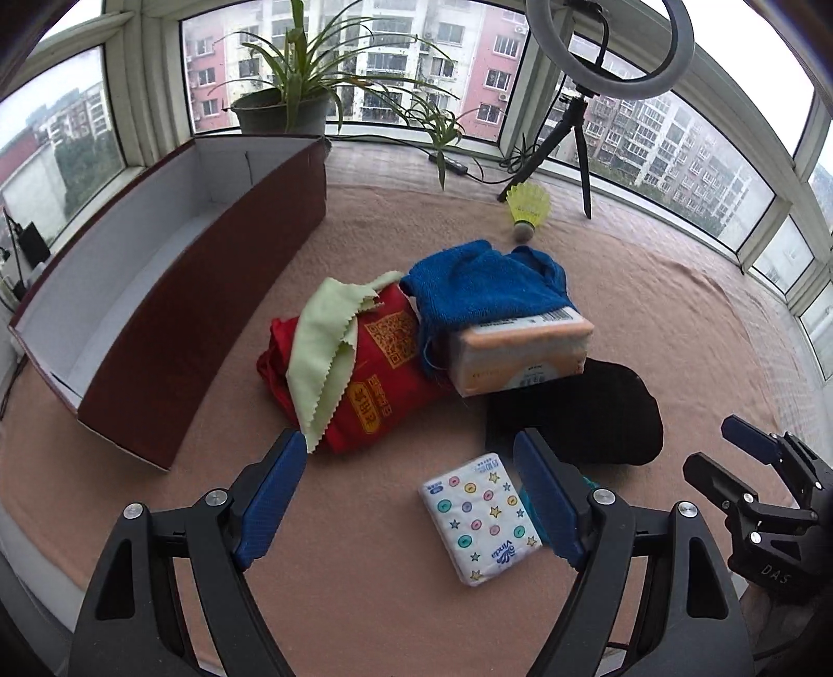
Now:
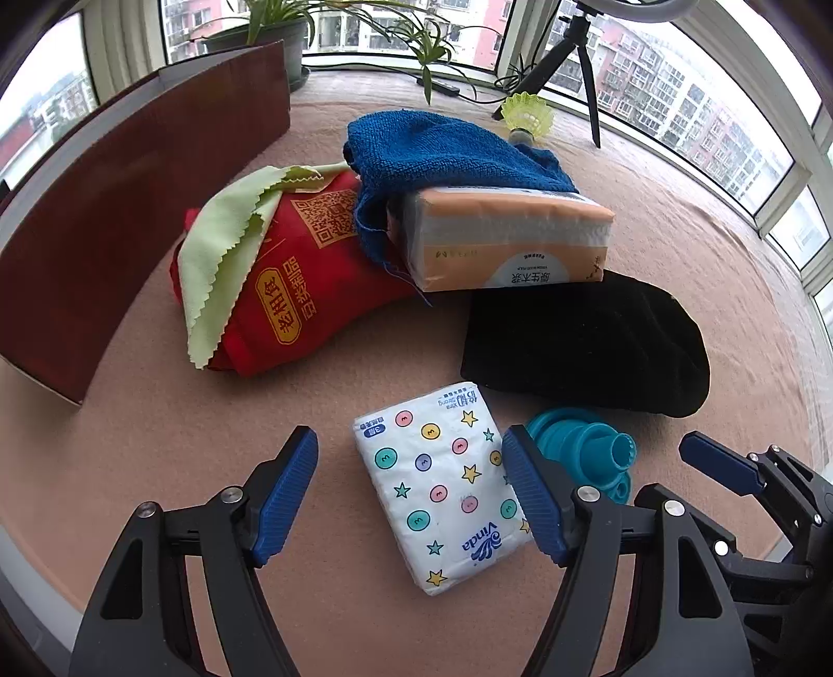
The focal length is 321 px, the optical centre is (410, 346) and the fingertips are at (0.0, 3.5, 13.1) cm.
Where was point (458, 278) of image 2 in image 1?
[486, 387]
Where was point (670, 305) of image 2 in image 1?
[635, 383]
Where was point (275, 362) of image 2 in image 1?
[358, 444]
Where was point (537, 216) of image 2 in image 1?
[538, 341]
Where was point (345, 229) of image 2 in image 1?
[408, 352]
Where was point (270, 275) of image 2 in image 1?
[359, 387]
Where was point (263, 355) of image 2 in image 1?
[351, 440]
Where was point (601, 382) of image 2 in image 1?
[579, 448]
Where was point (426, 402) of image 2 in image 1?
[466, 469]
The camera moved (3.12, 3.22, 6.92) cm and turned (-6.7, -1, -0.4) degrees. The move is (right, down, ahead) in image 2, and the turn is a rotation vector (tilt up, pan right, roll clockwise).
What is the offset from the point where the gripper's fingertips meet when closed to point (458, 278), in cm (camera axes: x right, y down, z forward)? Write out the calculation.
Same point in image 1: (486, 387)
Lens distortion: small
With the camera's turn undone = (486, 387) rotated by (6.7, 1, 0.4) degrees = (491, 350)
Shift in y = 350 - 278 = 72 px
Pixels from centre = 350 - 346 = 4 px
Depth = (focal length * move down - pixels from centre * move ahead) / shift = (321 * 3.22 - 4 * 6.92) / 72 = (1033.62 - 27.68) / 72 = 1005.94 / 72 = 14.0 cm
Right of the camera = (x - centre x) * depth / focal length = (458 - 410) * 14.0 / 321 = 2.1 cm
Down from the camera = (y - centre y) * depth / focal length = (278 - 346) * 14.0 / 321 = -3.0 cm
From the fingertips = (right, down, depth) - fingertips = (2.1, -3.0, 14.0) - (0.0, 3.5, 13.1) = (2.1, -6.5, 0.9) cm
Between the fingers? no
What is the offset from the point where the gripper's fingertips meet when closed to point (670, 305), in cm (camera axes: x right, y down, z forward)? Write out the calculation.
Same point in image 1: (635, 383)
Lens distortion: too large to triangulate
Depth by eye: about 14.8 cm
Right of the camera: about 15.9 cm
Down from the camera: about -2.5 cm
From the fingertips = (right, down, depth) - fingertips = (15.9, -2.5, 14.8) - (0.0, 3.5, 13.1) = (15.9, -6.0, 1.7) cm
Between the fingers? no
